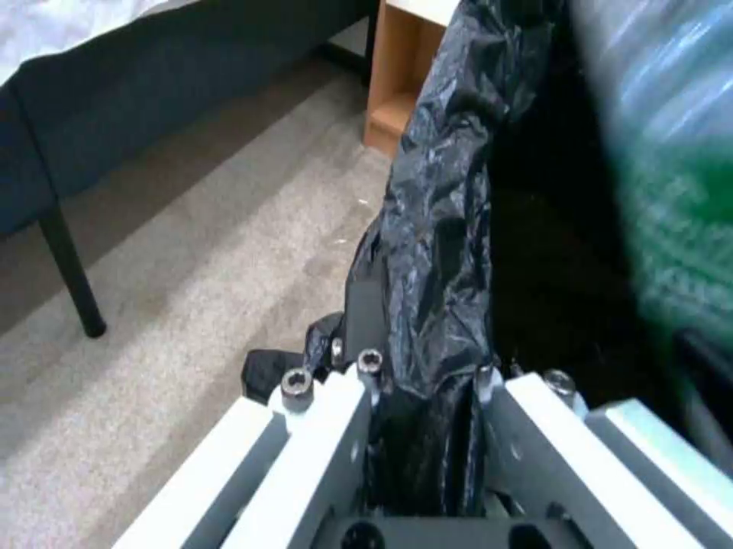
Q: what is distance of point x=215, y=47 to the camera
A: Roughly 581 mm
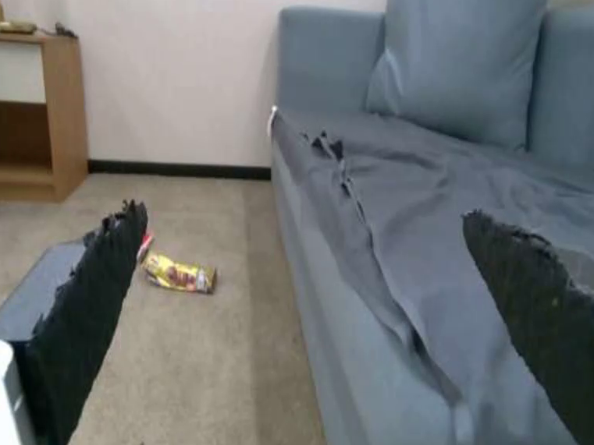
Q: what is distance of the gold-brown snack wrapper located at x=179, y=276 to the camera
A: Roughly 1017 mm
